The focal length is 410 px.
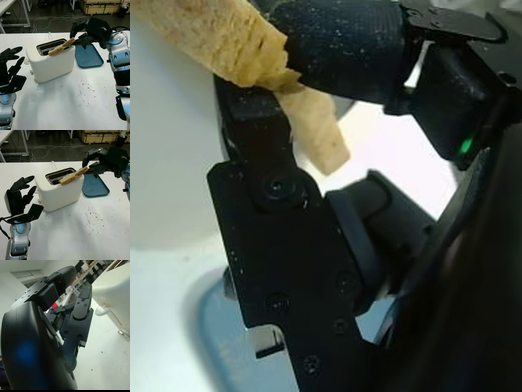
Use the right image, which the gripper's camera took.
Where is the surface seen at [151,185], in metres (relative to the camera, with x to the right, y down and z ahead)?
(-0.092, -0.005, 0.232)

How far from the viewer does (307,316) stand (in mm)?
72

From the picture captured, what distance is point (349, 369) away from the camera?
67mm

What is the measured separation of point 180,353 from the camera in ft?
0.999

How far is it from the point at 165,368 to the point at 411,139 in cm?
39.2

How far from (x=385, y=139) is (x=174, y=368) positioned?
0.342 m

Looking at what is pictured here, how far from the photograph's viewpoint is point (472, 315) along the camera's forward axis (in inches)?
2.13

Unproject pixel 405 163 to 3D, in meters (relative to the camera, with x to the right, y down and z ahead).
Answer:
(0.105, -0.043, 0.528)

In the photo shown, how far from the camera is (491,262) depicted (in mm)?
58

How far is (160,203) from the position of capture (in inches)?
9.46

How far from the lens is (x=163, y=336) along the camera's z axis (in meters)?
0.300

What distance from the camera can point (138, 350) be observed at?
0.289m

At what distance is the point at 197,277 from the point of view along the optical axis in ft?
1.068

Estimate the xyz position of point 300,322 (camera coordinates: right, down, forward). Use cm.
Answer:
(-0.4, 2.2, 7.1)
